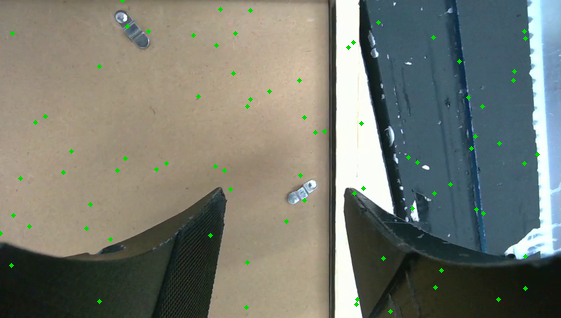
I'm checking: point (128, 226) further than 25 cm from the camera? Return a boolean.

False

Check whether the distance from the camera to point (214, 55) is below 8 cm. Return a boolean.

False

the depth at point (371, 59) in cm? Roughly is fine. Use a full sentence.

Judging by eye, point (371, 59) is 19 cm from the camera.

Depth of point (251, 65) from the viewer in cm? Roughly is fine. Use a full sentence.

The depth of point (251, 65) is 18 cm.

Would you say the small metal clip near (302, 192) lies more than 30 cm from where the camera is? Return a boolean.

False

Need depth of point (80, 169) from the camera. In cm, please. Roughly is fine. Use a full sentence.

The z-distance from the camera to point (80, 169) is 17 cm.

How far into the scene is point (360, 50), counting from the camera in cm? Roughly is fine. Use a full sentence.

From where the picture was taken, point (360, 50) is about 19 cm away.

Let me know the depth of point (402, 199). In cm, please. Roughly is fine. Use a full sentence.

Point (402, 199) is at a depth of 22 cm.

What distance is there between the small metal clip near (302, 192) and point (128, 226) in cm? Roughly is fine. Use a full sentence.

Taking depth into account, the small metal clip near (302, 192) and point (128, 226) are 12 cm apart.

